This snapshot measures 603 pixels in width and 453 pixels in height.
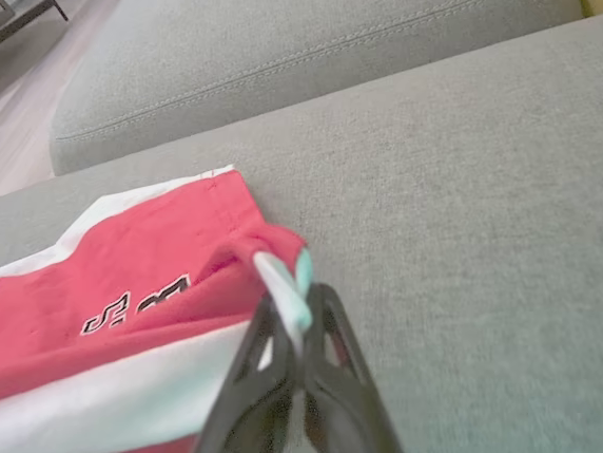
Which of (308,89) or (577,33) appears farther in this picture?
(308,89)

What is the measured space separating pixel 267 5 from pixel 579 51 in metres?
0.321

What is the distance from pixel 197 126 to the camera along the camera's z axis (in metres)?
0.508

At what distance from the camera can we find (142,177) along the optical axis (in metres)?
0.337

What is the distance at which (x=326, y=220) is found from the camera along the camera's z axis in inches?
9.06

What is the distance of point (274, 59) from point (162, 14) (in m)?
0.197

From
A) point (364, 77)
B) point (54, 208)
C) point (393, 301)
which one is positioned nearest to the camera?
point (393, 301)

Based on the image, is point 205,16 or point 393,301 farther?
point 205,16

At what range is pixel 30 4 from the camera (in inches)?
113.64

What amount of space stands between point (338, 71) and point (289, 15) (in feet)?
0.250

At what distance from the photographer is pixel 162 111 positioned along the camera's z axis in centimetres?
51.4

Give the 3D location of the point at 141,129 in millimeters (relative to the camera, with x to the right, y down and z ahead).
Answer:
(-159, -96, 523)

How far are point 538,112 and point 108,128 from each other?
429 mm

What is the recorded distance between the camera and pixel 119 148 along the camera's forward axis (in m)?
0.533

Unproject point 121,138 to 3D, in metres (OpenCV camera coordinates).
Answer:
(-0.182, -0.088, 0.531)

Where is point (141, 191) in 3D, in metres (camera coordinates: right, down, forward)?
(-0.082, -0.018, 0.267)

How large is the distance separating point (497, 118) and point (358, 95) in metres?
0.101

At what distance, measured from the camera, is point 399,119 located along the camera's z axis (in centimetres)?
27.4

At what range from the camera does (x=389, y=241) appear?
20.6 cm

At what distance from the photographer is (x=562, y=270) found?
170 mm

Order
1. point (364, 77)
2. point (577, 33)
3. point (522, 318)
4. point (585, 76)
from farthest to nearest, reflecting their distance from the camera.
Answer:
1. point (364, 77)
2. point (577, 33)
3. point (585, 76)
4. point (522, 318)

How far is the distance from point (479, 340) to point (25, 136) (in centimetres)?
168.1

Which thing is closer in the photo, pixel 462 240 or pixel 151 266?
pixel 462 240
